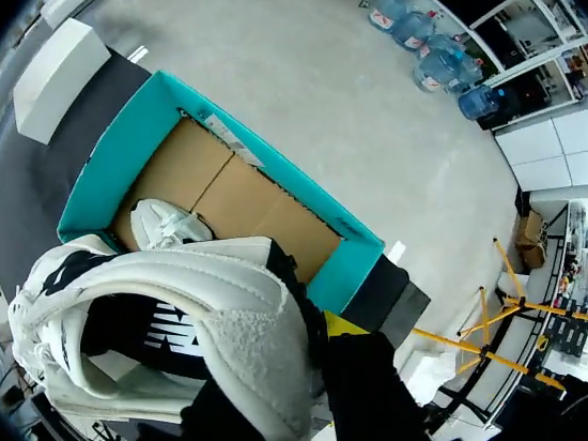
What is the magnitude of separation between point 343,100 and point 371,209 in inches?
28.41

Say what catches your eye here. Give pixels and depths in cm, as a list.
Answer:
- white padded sneaker (195,288): 6.9 cm

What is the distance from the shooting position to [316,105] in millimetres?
1238

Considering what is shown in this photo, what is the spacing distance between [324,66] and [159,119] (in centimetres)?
135.4

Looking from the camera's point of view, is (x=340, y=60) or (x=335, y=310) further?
(x=340, y=60)

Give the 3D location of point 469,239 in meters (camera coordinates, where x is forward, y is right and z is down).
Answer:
(1.425, 1.435, 0.139)

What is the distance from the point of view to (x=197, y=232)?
339 mm

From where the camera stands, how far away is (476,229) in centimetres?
144.3

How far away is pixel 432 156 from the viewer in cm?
137.5

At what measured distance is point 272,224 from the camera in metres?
0.395

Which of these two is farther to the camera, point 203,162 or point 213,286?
point 203,162

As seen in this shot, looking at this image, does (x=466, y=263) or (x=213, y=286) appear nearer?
(x=213, y=286)

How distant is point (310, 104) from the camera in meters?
1.233

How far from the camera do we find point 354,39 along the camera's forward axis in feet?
4.302

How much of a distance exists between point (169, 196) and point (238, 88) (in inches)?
43.49

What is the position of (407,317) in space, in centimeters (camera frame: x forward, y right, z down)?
(45.0, 26.9, 23.0)

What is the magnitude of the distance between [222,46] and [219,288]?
169.8 cm

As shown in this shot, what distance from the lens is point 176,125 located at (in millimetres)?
366
